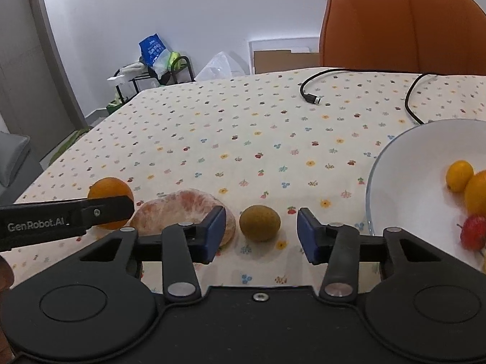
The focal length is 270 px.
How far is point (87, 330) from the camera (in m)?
0.036
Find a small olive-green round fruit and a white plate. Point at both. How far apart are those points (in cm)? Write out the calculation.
Small olive-green round fruit: pixel (260, 222), depth: about 16.9 cm
White plate: pixel (407, 193), depth: about 16.4 cm
Offset across the image: about 10.3 cm
Depth offset = 16.9 - 16.4 = 0.5 cm
Total distance = sqrt(offset across the image^2 + depth offset^2) = sqrt(10.3^2 + 0.5^2) = 10.3 cm
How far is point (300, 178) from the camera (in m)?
0.221
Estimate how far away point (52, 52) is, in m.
1.800
